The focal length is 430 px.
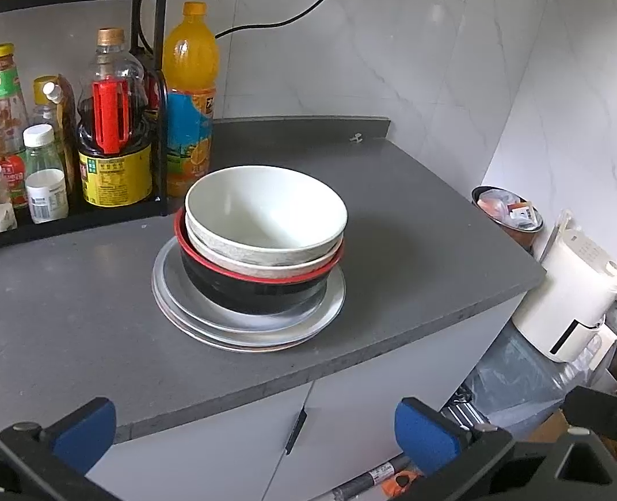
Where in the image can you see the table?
(31, 318)

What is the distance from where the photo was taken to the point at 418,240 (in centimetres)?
67.9

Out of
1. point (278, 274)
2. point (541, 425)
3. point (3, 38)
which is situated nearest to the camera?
point (278, 274)

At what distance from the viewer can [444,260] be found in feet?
2.132

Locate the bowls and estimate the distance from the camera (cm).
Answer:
(263, 225), 47.8 cm

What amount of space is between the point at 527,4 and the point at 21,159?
1.335m

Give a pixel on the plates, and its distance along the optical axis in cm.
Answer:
(307, 328), 42.0 cm

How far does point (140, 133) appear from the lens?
0.514m

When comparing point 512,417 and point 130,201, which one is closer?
point 130,201

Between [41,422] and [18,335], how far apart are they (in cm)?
11.5

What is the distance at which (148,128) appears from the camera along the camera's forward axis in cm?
52.2

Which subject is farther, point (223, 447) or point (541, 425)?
point (541, 425)

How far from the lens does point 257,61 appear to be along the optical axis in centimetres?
74.7

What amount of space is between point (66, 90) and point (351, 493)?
1.113 meters

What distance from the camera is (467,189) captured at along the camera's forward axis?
1.419 m

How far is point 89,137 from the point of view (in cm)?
48.5

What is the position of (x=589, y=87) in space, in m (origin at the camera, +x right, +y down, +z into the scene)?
(0.853, -0.510, 1.016)

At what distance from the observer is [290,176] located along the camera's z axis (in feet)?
1.528

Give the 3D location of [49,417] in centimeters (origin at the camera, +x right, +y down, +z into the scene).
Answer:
(-23.3, 14.8, 31.3)

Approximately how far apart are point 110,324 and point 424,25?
3.018 ft
